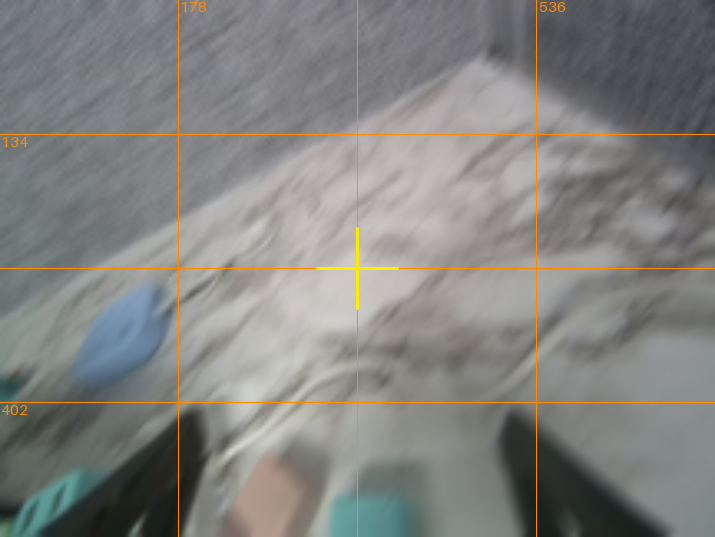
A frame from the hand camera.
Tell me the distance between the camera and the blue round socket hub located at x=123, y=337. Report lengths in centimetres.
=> approx. 33.5 cm
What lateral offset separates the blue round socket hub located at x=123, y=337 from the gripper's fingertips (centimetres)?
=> 26.3 cm left
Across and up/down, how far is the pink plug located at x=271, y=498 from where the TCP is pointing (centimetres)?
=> 5.0 cm left, 10.8 cm down
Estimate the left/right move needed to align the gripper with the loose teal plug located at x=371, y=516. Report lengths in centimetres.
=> 0.7 cm right
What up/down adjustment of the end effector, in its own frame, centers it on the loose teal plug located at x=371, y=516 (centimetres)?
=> 8.9 cm down
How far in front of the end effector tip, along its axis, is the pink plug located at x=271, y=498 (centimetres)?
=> approx. 3.7 cm
